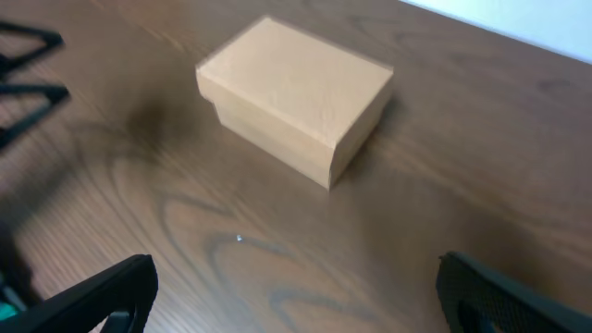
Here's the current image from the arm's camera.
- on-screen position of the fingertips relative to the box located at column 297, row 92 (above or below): below
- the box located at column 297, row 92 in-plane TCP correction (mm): 3 to the right; 6 up
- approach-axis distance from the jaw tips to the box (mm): 267
